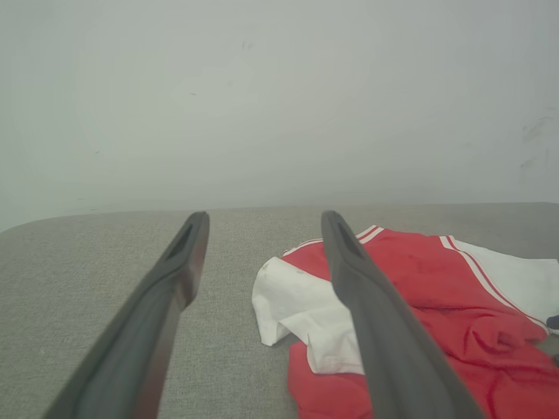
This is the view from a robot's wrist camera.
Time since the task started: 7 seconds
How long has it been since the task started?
It has been 7 seconds since the task started.
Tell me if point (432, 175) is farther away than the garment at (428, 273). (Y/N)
Y.
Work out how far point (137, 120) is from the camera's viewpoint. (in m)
0.559 metres.
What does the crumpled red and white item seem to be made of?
It seems to be made of soft fabric.
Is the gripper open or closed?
Open
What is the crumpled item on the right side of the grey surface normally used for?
Wearing as clothing
